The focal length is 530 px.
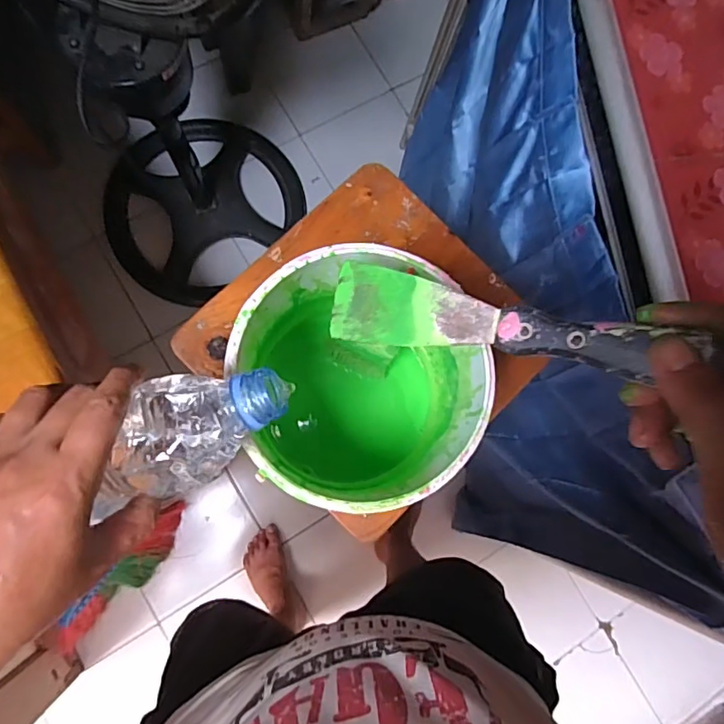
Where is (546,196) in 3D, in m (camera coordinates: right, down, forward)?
(0.248, -0.222, 0.714)

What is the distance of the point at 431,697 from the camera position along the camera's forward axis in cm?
31.7

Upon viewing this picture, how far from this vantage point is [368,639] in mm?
373

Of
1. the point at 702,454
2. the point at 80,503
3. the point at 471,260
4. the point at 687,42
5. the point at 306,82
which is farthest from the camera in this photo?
the point at 306,82

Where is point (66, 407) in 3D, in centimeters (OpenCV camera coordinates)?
(-15.0, 2.3, 27.0)

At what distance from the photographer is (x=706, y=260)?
583mm

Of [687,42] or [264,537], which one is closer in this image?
[687,42]

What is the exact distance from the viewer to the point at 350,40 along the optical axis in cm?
162.9

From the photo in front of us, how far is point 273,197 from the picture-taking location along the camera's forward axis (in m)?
1.437

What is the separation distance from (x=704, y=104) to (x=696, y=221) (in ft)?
0.507

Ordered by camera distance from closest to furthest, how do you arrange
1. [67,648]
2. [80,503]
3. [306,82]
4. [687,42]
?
[80,503] → [687,42] → [67,648] → [306,82]

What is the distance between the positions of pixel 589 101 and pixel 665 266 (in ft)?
0.786

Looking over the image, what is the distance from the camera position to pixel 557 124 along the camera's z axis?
68.8cm

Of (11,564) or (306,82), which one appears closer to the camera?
(11,564)

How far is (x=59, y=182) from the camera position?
1.304 meters

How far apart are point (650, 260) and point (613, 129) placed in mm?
163

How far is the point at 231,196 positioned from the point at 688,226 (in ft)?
3.618

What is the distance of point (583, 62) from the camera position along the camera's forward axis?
65.3cm

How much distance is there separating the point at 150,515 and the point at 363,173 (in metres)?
0.431

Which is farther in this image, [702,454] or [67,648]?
[67,648]

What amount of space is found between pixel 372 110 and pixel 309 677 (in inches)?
59.40

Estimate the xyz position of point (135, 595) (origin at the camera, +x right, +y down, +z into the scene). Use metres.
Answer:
(-0.533, 0.551, 1.256)

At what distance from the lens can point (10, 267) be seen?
59.6 cm
